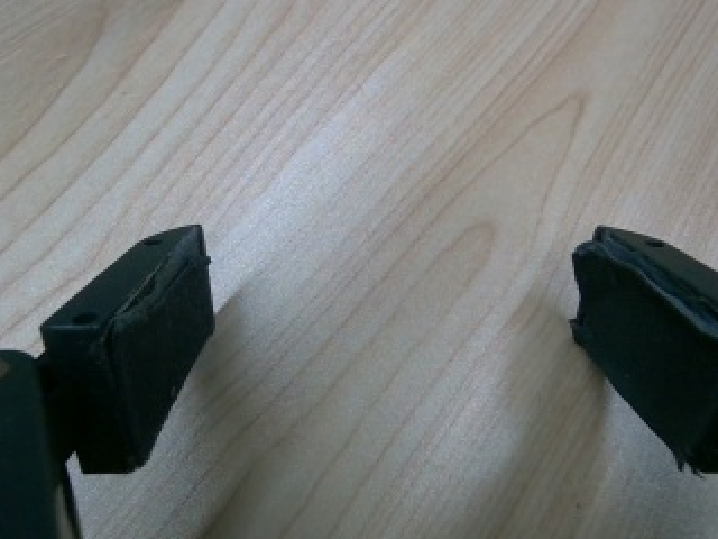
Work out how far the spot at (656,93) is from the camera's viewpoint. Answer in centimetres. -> It's 12.8 centimetres away.
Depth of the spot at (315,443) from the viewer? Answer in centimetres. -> Somewhere near 9.3 centimetres.
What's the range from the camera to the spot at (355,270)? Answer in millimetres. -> 107 millimetres.
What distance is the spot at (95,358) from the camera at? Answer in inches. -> The spot at (95,358) sits about 2.4 inches away.
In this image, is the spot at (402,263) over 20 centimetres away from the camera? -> Nope
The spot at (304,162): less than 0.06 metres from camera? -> Nope
